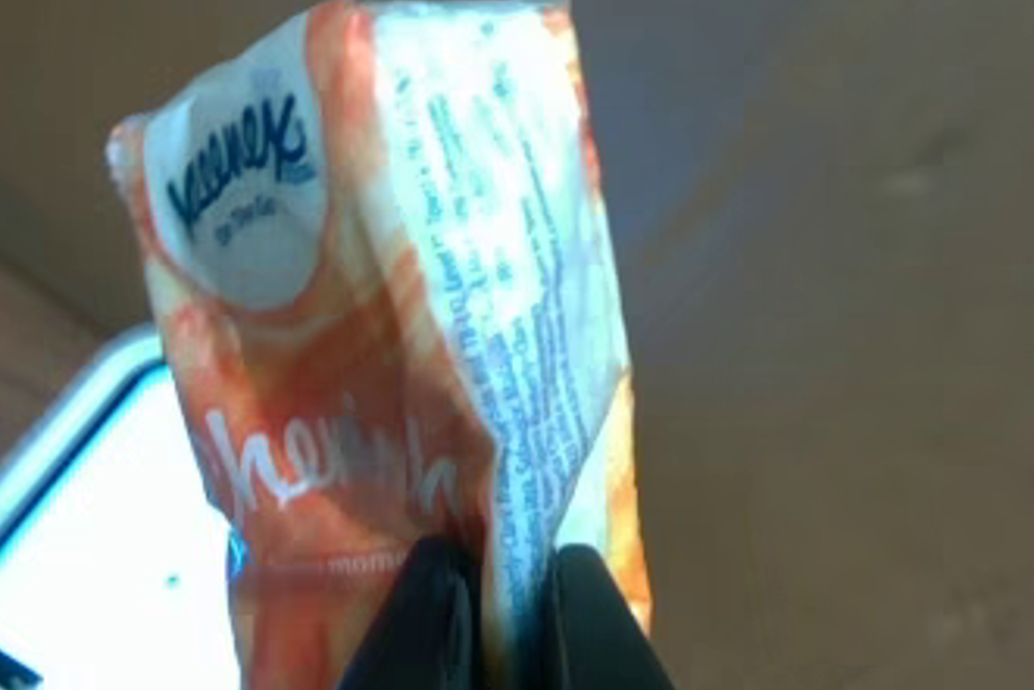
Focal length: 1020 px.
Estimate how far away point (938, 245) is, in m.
0.234
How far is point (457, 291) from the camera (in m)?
0.088
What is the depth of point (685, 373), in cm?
28.4
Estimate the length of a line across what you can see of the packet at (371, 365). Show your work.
Real span ~ 4.7 cm
Edges: (182, 400), (618, 320)
Span in the image = sqrt((618 - 182)**2 + (400 - 320)**2) = 443 px
